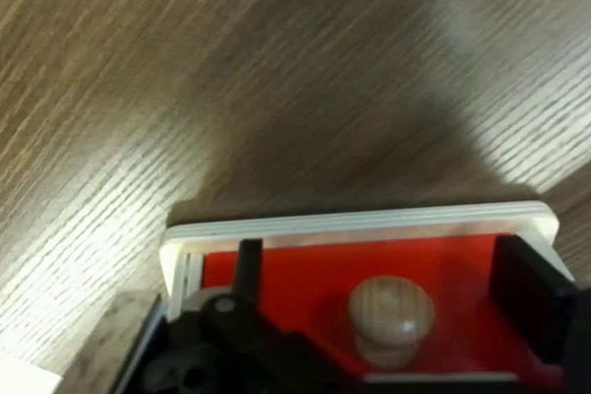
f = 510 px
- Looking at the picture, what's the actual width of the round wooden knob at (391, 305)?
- Approximately 25 mm
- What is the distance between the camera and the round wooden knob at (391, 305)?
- Approximately 151 mm
